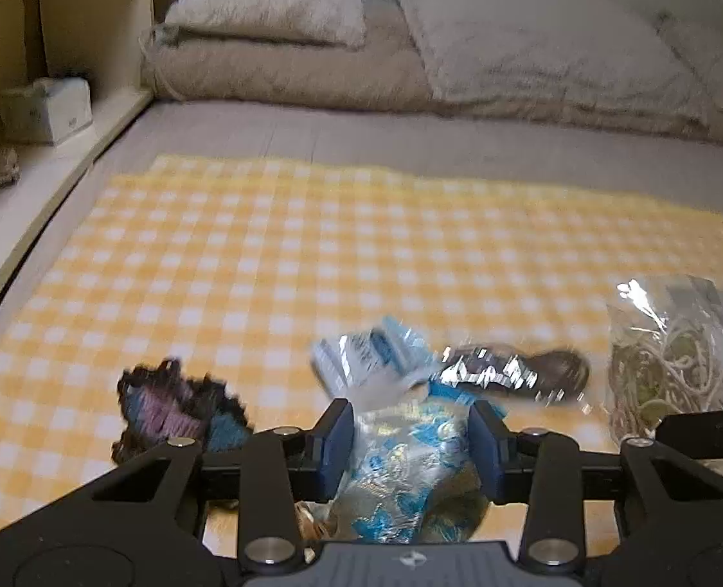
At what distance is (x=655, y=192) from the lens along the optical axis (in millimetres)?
662

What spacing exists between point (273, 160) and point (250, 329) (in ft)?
1.012

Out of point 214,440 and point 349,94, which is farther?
point 349,94

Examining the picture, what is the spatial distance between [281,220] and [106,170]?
280 mm

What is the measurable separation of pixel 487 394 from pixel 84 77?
90.7 centimetres

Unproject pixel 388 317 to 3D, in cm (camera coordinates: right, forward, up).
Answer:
(2.3, 40.9, -2.1)

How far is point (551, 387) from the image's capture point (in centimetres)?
35.9

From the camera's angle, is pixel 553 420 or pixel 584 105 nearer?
pixel 553 420

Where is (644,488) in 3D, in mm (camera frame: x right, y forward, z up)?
(51, 72, -36)

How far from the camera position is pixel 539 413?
0.346 m

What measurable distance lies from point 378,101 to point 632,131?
0.556 meters

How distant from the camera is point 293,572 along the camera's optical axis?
0.190ft

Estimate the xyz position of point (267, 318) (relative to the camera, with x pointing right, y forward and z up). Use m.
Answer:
(-0.080, 0.404, -0.021)

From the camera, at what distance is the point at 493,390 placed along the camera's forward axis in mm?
362

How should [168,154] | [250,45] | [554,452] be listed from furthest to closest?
[250,45]
[168,154]
[554,452]

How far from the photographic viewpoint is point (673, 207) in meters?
0.618

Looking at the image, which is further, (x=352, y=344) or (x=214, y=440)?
(x=352, y=344)

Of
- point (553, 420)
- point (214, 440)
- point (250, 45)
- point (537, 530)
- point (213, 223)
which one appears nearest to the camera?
point (537, 530)

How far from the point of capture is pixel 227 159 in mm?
629

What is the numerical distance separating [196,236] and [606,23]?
103.0 cm

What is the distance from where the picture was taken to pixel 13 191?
1.603 ft

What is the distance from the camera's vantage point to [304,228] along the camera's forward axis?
1.690ft

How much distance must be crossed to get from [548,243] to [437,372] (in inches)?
10.05
